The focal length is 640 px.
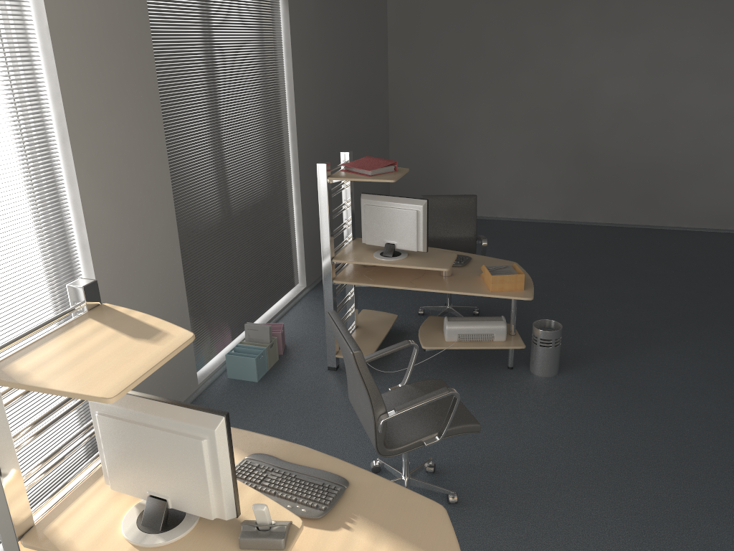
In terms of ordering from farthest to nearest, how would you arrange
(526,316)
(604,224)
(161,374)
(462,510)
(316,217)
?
(604,224) → (316,217) → (526,316) → (161,374) → (462,510)

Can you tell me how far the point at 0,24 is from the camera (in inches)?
112

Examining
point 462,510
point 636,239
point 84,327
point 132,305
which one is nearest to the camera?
point 84,327

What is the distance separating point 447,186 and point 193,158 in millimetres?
4934

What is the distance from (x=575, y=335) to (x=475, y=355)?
0.93 metres

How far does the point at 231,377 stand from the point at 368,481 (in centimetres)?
249

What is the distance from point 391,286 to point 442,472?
133 centimetres

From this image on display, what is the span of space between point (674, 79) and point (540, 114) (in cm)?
155

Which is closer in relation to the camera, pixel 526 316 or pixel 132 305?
pixel 132 305

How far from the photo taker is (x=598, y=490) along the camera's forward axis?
136 inches

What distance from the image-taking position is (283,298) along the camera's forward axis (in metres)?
6.07

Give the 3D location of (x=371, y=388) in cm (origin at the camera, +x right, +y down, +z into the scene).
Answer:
(2, 51, 289)

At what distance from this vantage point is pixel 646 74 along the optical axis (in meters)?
7.54

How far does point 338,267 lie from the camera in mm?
4745

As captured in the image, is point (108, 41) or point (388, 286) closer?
point (108, 41)

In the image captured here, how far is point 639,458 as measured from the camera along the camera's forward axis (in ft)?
12.2

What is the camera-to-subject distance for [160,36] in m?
3.94

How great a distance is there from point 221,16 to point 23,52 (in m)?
1.90

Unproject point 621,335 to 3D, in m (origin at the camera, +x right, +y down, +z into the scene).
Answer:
(2.10, 0.49, 5.24)

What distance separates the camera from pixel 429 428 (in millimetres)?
3125

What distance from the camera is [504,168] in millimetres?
8418

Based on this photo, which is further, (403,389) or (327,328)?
(327,328)

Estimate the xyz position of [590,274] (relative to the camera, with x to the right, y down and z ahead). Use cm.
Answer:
(231, -1, 659)
